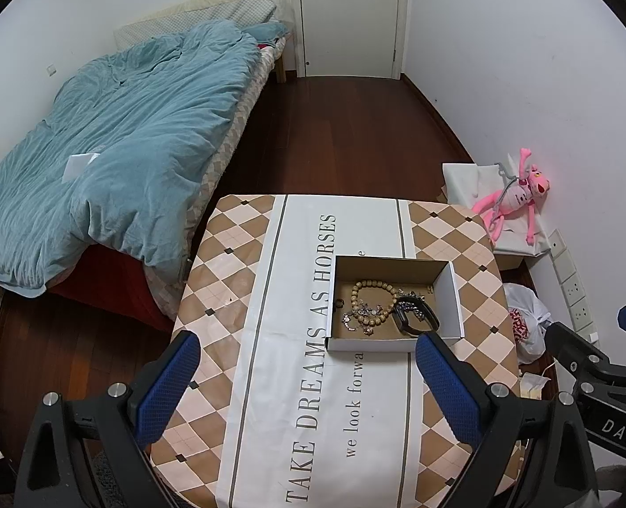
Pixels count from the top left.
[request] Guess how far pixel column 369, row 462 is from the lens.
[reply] 28cm
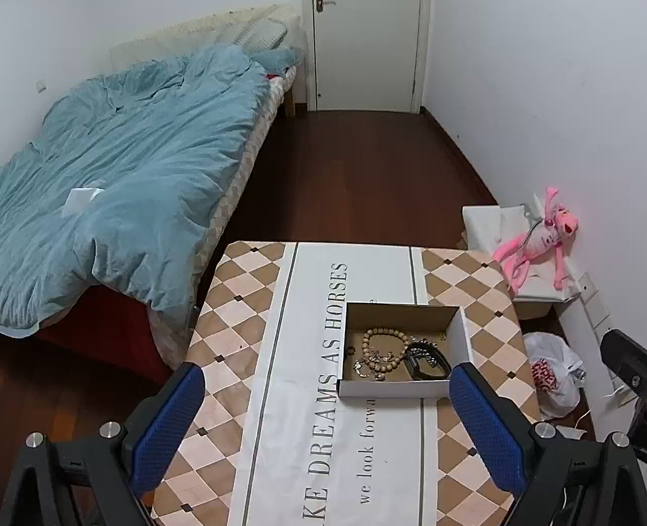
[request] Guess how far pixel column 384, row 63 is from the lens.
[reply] 202cm
